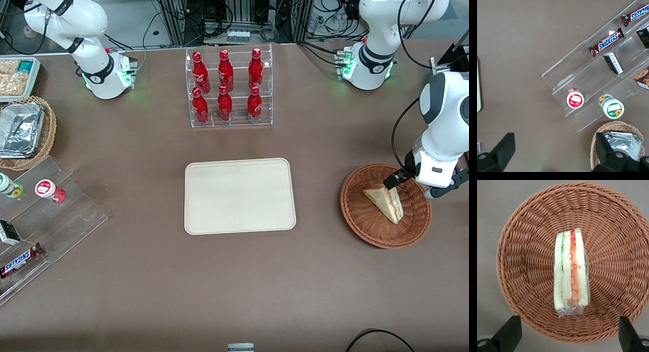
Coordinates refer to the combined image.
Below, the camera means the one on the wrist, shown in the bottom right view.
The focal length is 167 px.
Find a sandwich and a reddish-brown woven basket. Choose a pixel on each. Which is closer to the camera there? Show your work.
Sandwich: pixel (571, 269), depth ≈ 25.4 cm
Reddish-brown woven basket: pixel (625, 268), depth ≈ 33.3 cm
Depths: 25.4 < 33.3
Answer: sandwich
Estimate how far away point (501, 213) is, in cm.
34.0
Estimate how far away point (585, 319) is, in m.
0.34
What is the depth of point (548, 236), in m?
0.33
